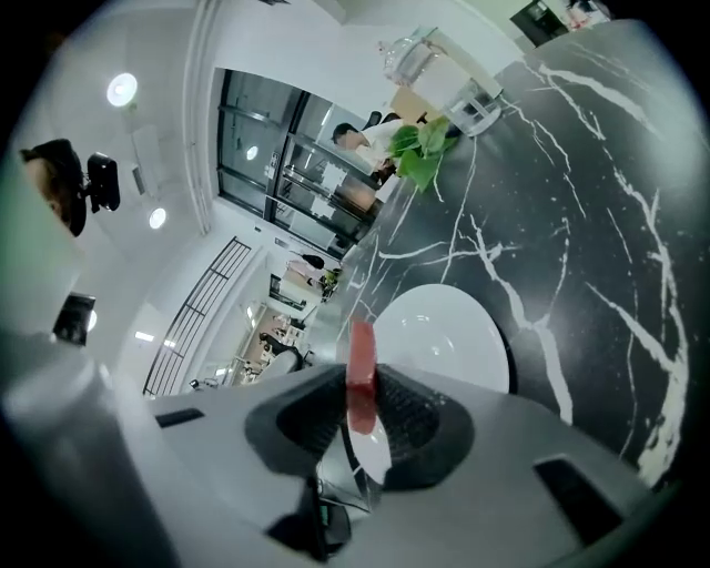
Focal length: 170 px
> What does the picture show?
A gripper holds a reddish piece near a white plate on a black marble-patterned table, with green leaves, a glass container and a bright room behind.
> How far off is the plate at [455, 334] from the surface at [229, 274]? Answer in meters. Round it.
About 5.5m
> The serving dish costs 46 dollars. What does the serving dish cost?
46 dollars
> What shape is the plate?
Round
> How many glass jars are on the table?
One
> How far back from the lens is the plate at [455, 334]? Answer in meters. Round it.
About 0.1m
